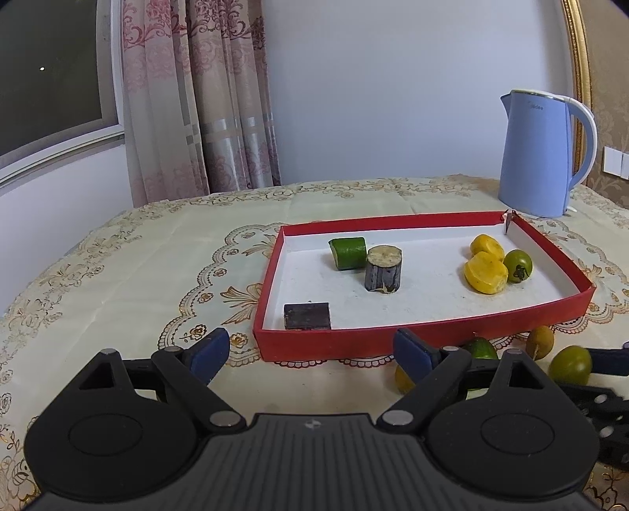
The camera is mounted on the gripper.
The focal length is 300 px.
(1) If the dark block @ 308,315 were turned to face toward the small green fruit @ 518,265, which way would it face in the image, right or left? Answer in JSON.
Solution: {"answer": "right"}
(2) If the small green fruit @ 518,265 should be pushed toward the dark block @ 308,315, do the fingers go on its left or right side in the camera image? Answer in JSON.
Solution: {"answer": "right"}
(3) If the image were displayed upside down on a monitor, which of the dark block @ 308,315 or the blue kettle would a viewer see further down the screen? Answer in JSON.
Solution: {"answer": "the blue kettle"}
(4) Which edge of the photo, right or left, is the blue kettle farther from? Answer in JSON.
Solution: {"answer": "left"}
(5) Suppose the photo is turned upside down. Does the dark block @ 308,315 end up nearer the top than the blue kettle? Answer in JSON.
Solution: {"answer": "yes"}
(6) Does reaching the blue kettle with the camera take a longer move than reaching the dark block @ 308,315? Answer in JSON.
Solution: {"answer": "yes"}
